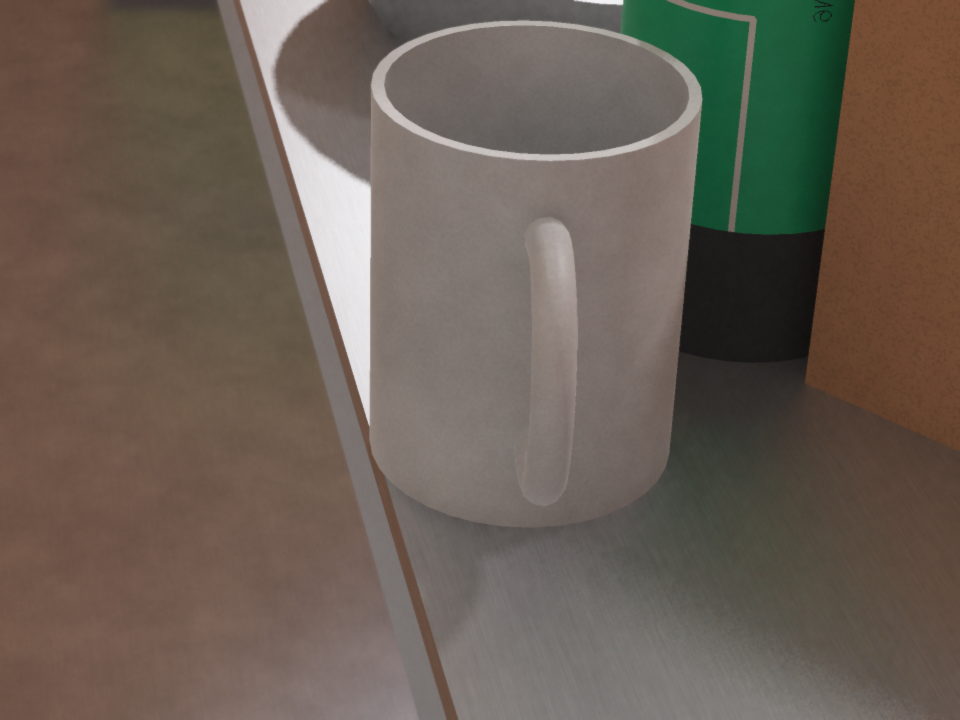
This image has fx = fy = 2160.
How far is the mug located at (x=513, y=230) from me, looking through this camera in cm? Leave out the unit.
48.0
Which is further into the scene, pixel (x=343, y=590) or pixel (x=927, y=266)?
pixel (x=343, y=590)
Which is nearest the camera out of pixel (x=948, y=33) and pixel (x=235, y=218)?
pixel (x=948, y=33)
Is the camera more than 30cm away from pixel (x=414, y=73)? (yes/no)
yes
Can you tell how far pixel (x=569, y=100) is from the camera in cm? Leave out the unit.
54.3
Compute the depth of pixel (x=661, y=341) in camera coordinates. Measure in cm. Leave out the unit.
51.5
